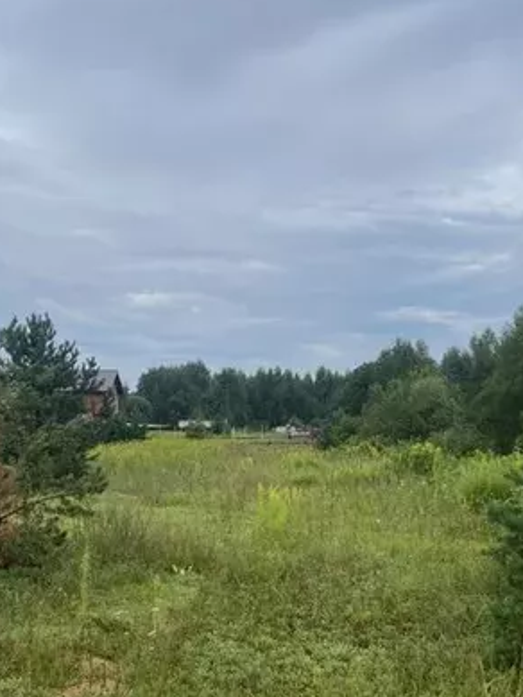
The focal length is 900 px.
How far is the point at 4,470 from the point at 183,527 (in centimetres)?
360

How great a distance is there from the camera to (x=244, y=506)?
12876mm

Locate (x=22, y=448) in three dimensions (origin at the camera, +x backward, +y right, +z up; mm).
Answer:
(-8435, -2257, -953)

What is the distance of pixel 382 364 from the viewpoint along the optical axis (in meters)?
60.4

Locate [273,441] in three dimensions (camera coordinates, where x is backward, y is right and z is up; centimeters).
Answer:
(-4421, 56, -462)

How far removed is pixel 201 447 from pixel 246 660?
84.1 feet

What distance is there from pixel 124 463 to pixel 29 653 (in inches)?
598

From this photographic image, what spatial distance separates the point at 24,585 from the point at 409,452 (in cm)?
1465

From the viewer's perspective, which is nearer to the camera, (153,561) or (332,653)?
(332,653)

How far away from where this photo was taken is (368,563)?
809 cm

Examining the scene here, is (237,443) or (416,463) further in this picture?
(237,443)

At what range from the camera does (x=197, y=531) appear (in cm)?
1004

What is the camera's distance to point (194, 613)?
6.50 metres

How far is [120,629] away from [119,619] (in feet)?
0.59

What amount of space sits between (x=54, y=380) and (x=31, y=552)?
2241 mm

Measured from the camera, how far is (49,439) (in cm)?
836

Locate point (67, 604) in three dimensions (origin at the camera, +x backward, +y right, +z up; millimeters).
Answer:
(-6842, -1505, -1986)

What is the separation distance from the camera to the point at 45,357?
10002mm

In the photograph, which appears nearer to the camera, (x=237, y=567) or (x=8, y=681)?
(x=8, y=681)

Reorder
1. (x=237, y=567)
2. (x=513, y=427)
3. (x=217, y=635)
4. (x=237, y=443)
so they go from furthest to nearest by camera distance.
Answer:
(x=237, y=443)
(x=513, y=427)
(x=237, y=567)
(x=217, y=635)

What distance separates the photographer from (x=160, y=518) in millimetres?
11036

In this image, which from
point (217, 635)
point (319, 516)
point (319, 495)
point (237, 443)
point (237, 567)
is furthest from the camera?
point (237, 443)

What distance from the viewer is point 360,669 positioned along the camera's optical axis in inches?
205
